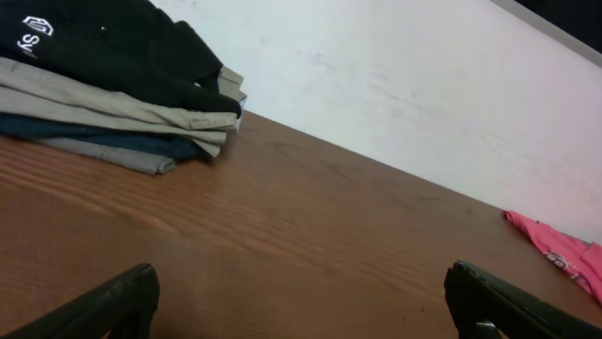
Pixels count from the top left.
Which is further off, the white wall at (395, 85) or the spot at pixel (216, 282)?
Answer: white wall at (395, 85)
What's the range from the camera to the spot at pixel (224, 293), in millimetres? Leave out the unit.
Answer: 271
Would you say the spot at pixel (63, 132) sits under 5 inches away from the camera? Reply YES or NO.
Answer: NO
